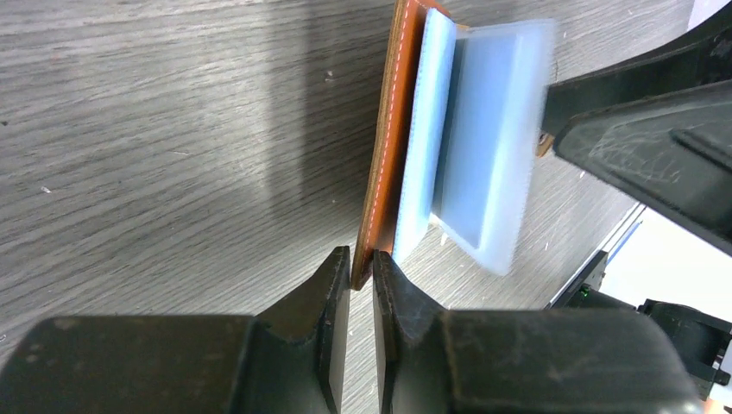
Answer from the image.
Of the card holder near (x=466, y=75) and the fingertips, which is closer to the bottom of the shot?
The fingertips are closer to the bottom edge than the card holder near (x=466, y=75).
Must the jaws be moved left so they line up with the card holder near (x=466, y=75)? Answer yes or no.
No
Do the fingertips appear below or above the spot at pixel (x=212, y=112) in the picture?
In the picture, the fingertips are below the spot at pixel (x=212, y=112).
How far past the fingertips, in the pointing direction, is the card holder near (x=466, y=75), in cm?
Close to 4.3 centimetres.
